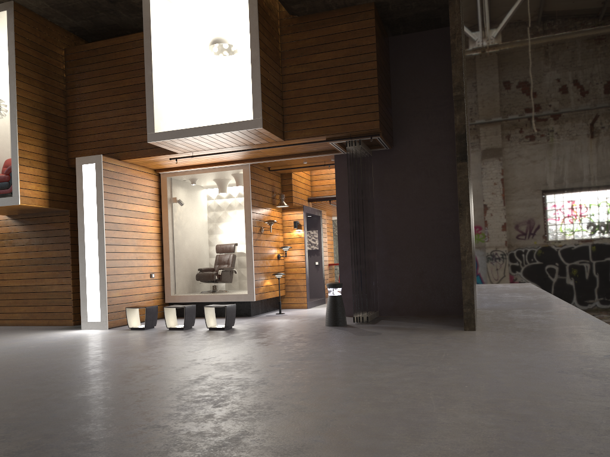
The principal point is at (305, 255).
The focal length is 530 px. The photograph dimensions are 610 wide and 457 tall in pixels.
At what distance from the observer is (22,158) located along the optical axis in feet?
29.9

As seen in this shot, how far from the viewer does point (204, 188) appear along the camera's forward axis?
12.4 meters

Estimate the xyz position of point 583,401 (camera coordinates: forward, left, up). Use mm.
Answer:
(3582, -1891, -1000)

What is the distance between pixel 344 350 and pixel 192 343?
2.23 meters

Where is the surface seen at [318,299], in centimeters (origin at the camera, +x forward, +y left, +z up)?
(1277, -32, -107)

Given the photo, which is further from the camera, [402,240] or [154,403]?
[402,240]

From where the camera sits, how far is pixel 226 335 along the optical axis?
7.82m

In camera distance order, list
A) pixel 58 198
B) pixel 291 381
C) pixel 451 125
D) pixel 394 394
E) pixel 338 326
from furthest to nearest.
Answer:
pixel 58 198 → pixel 451 125 → pixel 338 326 → pixel 291 381 → pixel 394 394

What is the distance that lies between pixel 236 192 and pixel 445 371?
27.7 ft

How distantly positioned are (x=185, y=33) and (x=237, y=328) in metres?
5.37

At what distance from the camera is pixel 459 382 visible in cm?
429

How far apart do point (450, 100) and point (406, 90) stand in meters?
0.80

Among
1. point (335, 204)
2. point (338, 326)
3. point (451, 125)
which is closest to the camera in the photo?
point (338, 326)

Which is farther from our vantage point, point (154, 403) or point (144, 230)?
point (144, 230)

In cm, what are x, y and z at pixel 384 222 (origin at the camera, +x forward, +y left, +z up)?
(962, -145, 60)

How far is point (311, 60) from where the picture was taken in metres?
8.59

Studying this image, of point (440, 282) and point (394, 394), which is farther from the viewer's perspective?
point (440, 282)

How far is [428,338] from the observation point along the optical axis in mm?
6677

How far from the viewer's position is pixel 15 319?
34.7 feet

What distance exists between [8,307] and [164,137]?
521cm

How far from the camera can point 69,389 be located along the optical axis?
4.61m

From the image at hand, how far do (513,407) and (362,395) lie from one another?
107 centimetres

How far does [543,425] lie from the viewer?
3.13 m
